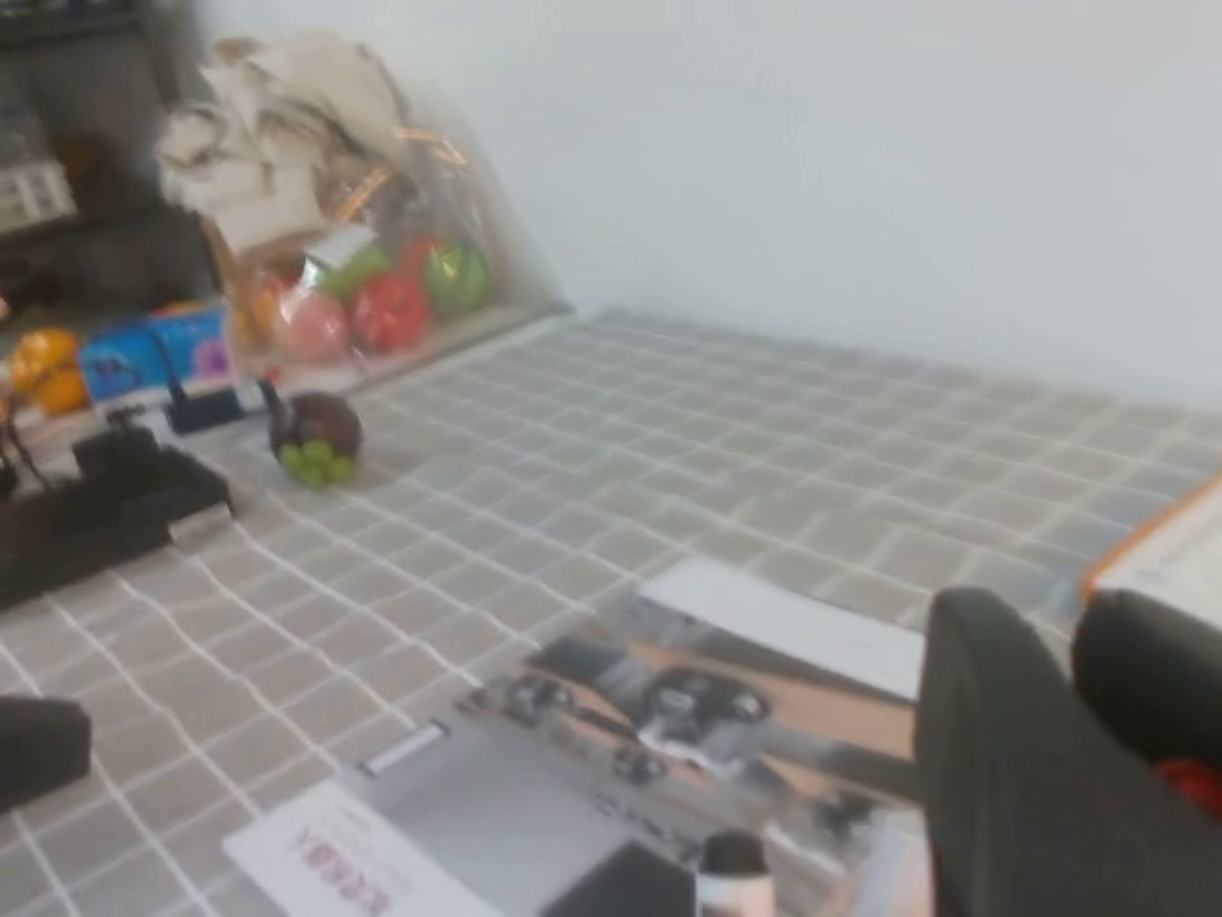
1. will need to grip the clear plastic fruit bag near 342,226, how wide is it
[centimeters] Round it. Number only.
27
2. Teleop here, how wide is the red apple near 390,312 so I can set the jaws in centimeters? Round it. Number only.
8
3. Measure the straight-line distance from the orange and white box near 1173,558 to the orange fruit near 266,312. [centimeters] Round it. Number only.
89
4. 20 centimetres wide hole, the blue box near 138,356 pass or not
yep
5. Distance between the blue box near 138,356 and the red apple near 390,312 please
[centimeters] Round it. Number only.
23
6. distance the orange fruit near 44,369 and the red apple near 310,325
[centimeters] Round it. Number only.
24
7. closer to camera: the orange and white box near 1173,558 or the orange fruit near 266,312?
orange and white box
